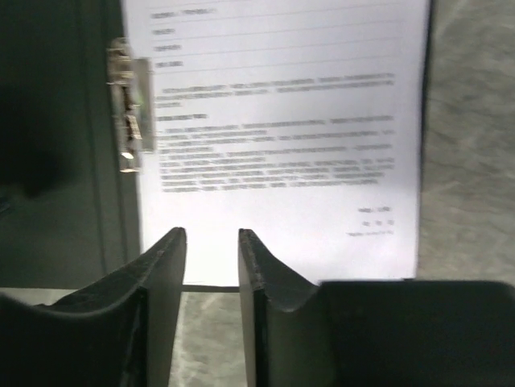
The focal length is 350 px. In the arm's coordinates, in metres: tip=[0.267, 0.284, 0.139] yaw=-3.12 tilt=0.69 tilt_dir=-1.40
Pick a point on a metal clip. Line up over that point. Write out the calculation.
Metal clip: pixel (129, 72)
Spot straight below the gripper: (239, 185)
Offset right in the image ≈ -0.083 m
Offset up in the image ≈ 0.086 m
Image right, in the arm's axes = (cos(yaw), sin(yaw)) = (cos(-3.12), sin(-3.12)) = (-1.000, -0.022)
Image up, in the arm's axes = (-sin(yaw), cos(yaw)) = (0.022, -1.000)
Move = offset right × image right + offset up × image up = -0.083 × (-1.000, -0.022) + 0.086 × (0.022, -1.000) = (0.085, -0.084) m
Target = tip + move = (0.267, 0.284) + (0.085, -0.084) = (0.352, 0.200) m
Distance to move = √(0.085² + (-0.084)²) = 0.120 m
Lined up to begin with (within 0.02 m)? 0.120 ≥ 0.02, so no
